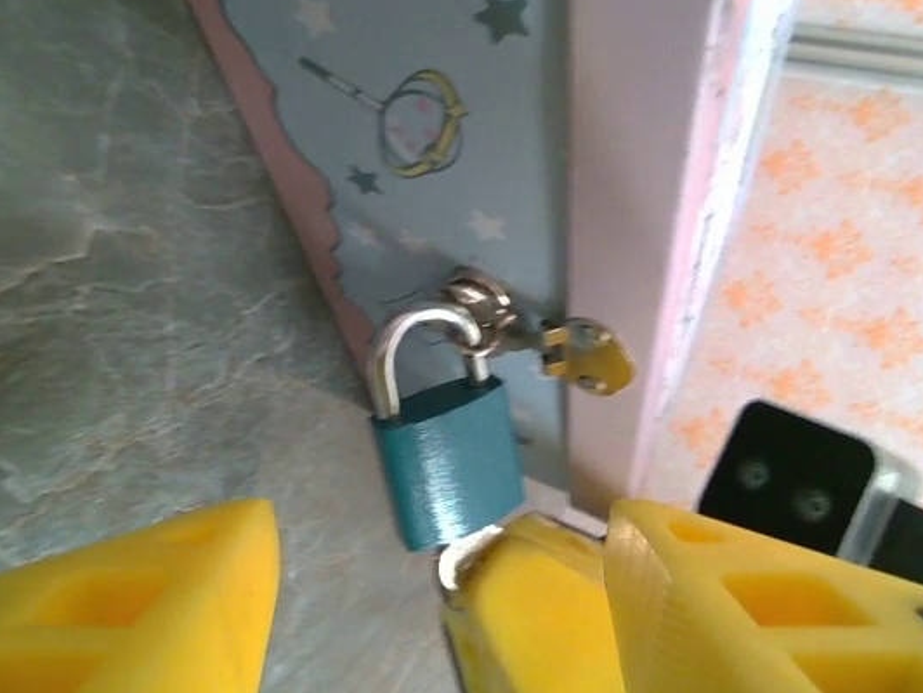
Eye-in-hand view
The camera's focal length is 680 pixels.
### After going 0.01 m forward, am I still short of the key at <467, 560>? Reply YES or NO.
YES

### how far is the hand from the padlock at <445, 461> at the finger tips
Use m.
~0.022 m

### Where do I need to move, side to side and up and down, to be pointing at the key at <467, 560> (m)?
right: 0.005 m and down: 0.033 m

